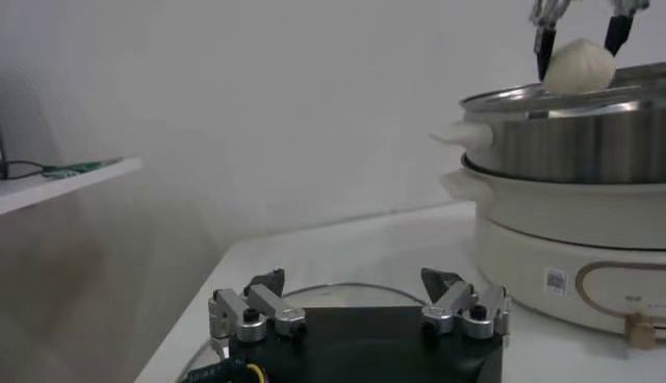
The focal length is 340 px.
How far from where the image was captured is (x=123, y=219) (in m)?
0.718

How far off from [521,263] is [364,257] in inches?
9.83

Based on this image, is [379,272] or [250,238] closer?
[379,272]

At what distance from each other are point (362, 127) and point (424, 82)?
142 millimetres

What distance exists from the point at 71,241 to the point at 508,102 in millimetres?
862

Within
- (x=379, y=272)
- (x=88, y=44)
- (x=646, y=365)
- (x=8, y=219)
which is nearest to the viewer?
(x=646, y=365)

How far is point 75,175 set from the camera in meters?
0.450

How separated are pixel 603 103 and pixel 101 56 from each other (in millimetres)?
768

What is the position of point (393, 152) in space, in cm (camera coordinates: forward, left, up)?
(68.4, -11.5, 8.4)

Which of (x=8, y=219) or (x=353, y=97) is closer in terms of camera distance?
(x=353, y=97)

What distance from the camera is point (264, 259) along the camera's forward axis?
602 millimetres

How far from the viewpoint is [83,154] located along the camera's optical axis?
0.682m

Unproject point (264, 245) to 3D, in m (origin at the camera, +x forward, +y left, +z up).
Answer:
(0.666, 0.139, -0.098)

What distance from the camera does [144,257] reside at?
74.2cm

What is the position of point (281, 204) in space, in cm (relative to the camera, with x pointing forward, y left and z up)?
(71.2, 11.4, -2.0)

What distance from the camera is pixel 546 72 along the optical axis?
1.335 feet

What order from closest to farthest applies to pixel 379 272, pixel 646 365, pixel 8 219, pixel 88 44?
pixel 646 365 < pixel 379 272 < pixel 88 44 < pixel 8 219

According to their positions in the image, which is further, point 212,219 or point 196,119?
point 212,219

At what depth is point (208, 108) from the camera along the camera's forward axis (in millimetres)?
660

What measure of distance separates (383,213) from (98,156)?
1.941ft

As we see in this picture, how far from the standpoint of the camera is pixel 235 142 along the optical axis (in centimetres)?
67.7

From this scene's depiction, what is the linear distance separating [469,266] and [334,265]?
199 millimetres

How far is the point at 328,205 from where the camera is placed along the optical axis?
713mm
